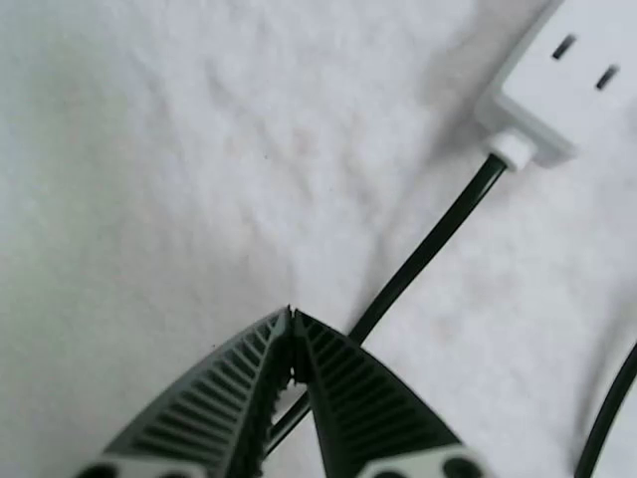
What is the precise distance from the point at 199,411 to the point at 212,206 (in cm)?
7.9

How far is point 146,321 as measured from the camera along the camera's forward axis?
160mm

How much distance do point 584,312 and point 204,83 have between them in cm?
13.8

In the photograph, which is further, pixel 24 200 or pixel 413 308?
pixel 24 200

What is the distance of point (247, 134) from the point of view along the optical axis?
14.7 centimetres

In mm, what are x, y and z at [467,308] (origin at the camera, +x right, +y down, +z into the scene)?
(45, 21, 139)

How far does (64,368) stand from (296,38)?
0.472 feet

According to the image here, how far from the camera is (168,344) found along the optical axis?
0.16m

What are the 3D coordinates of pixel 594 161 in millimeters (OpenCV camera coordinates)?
(79, -22, 129)

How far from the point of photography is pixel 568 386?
0.444ft

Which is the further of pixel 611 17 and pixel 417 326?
pixel 417 326

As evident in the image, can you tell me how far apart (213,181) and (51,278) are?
7.3cm

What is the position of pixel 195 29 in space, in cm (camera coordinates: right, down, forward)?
(-4.1, -6.9, 14.7)

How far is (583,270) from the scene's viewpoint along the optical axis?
13.2 cm

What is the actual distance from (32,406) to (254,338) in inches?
4.62

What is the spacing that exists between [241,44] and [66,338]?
12.2cm

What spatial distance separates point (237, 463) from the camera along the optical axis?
79 mm

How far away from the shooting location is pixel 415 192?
139mm

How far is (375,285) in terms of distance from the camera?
0.471 ft

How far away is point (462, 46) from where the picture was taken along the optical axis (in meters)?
0.13

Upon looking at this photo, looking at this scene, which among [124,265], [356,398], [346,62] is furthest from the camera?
[124,265]

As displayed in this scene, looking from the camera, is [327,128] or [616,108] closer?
[616,108]

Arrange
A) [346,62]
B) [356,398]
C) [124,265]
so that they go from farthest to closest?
[124,265] → [346,62] → [356,398]
